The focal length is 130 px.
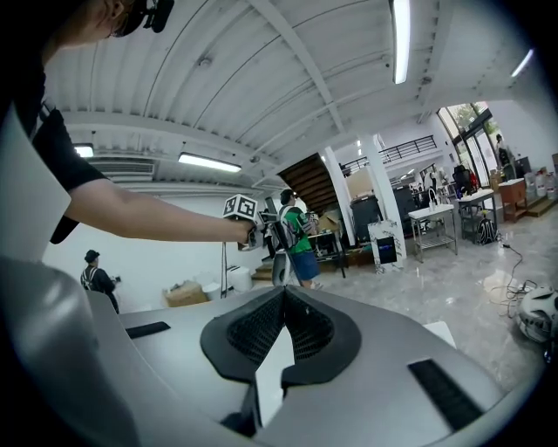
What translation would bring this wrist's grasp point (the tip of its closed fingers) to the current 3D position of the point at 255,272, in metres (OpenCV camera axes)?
(-0.922, 1.469, 3.676)

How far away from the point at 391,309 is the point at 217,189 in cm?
384.2

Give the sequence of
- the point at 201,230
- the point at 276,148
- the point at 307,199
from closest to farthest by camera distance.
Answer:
1. the point at 201,230
2. the point at 276,148
3. the point at 307,199

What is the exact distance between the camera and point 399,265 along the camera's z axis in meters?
1.669

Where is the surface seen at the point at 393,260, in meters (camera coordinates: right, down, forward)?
(1.727, 0.611, 1.724)

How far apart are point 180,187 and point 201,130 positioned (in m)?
1.322

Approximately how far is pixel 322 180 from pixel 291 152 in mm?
1319

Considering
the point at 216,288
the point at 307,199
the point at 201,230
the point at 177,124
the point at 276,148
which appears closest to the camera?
the point at 201,230

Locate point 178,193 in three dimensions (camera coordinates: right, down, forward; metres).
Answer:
(-2.399, -0.649, 2.431)

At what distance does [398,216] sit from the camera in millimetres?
1939

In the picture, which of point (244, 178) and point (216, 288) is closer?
point (216, 288)

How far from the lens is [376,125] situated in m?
1.926

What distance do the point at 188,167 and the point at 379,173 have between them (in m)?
3.768

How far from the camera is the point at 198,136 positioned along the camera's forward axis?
1514mm

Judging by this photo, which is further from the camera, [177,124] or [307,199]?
[307,199]

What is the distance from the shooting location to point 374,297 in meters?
1.388

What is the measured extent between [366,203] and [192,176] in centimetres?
396.9

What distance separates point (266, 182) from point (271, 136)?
1.883 meters

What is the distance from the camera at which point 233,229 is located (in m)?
0.332

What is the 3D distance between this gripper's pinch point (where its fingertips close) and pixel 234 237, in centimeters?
26.9

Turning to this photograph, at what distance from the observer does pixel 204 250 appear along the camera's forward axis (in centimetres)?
279.4

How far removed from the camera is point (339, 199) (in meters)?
2.827

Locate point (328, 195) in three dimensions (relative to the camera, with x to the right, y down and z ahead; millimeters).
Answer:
(1415, -882, 4235)

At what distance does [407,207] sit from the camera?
2.045 meters

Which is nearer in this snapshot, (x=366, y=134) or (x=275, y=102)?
(x=275, y=102)

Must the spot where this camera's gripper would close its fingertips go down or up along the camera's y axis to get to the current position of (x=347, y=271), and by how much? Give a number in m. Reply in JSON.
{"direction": "down", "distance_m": 0.921}

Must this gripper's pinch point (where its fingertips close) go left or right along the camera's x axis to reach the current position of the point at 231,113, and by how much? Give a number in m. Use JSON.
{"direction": "left", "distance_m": 0.753}
